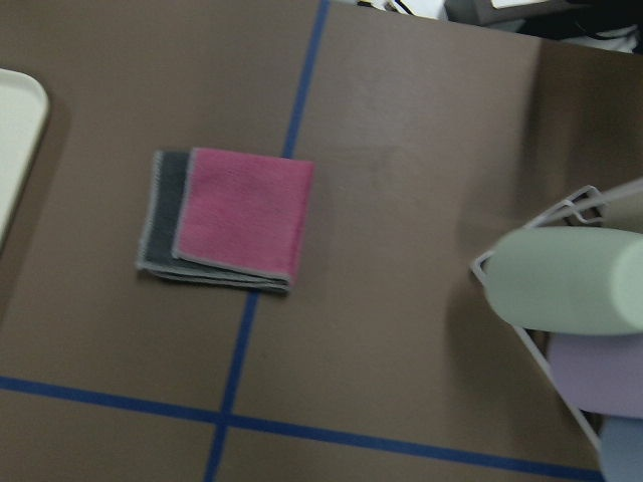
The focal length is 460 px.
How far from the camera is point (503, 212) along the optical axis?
41.9cm

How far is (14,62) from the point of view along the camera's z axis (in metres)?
0.425

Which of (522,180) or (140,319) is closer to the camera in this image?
(140,319)

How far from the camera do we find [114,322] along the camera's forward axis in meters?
0.389

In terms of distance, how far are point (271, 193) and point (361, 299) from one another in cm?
12.0

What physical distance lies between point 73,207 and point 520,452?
43.4cm

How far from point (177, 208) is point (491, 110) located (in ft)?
0.991

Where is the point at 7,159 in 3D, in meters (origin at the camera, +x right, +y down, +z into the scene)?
(-0.277, -0.071, 0.406)

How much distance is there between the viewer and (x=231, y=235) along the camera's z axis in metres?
0.395

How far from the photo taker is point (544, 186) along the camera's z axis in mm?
425

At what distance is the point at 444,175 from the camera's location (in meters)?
0.423

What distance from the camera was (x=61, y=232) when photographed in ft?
1.315

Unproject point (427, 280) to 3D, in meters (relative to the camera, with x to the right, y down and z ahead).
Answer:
(0.093, 0.036, 0.406)

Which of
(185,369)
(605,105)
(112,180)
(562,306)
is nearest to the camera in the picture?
(562,306)

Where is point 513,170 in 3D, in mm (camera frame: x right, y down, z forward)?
(177, -64, 427)

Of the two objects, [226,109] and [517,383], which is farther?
[226,109]

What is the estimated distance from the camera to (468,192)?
16.59 inches

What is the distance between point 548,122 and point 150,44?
15.00 inches

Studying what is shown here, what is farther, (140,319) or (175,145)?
(175,145)

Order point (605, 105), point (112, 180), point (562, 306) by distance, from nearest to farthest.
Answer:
point (562, 306) < point (112, 180) < point (605, 105)

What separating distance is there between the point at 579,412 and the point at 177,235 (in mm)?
370

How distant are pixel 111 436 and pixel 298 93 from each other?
336 millimetres

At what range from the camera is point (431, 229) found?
1.359ft
